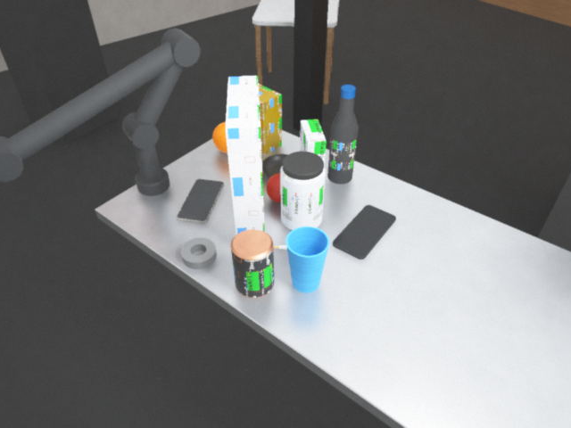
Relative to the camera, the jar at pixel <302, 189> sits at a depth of 0.89 metres.
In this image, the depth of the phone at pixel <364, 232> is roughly 0.96 metres.
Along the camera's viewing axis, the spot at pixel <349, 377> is 0.73 metres out.
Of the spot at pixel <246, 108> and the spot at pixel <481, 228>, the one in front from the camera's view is the spot at pixel <246, 108>.
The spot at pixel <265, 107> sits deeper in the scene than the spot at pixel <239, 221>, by 0.22 metres.
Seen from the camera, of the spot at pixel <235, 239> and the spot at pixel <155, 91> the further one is the spot at pixel <155, 91>.
